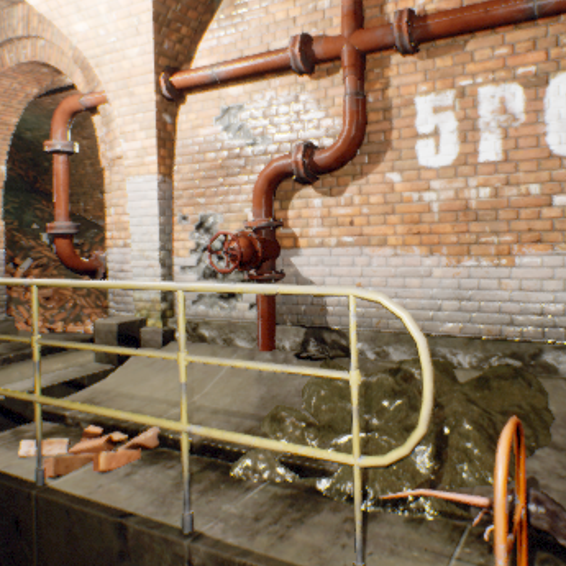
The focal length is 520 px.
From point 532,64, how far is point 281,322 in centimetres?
315

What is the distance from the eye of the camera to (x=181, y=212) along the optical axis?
5782mm

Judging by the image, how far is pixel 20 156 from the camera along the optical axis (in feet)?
48.0

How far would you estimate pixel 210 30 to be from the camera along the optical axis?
5357mm

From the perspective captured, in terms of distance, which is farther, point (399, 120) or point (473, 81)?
point (399, 120)

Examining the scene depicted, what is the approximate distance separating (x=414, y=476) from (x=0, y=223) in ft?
26.2

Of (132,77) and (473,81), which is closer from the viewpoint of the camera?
(473,81)

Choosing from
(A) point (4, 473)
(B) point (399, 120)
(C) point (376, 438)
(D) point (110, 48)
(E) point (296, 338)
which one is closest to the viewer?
(C) point (376, 438)

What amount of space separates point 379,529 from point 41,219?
12529 millimetres

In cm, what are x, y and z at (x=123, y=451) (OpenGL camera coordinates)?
(-109, -116, -389)

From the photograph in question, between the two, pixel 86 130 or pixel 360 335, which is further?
pixel 86 130

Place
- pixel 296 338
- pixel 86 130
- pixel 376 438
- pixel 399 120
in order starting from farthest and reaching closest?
1. pixel 86 130
2. pixel 296 338
3. pixel 399 120
4. pixel 376 438

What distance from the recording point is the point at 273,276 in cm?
497

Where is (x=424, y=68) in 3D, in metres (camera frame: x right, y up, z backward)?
(1.20, 1.82, -4.20)

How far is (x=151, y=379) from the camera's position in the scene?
525 centimetres

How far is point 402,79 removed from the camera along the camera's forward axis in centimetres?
431

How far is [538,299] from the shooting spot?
3.92m

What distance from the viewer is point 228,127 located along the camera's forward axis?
5.34m

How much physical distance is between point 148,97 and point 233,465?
150 inches

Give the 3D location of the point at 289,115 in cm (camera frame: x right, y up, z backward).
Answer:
(8, 163, -494)

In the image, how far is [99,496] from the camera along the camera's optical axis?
3.42m

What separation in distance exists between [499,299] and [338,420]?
158 cm

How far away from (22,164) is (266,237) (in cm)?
1210
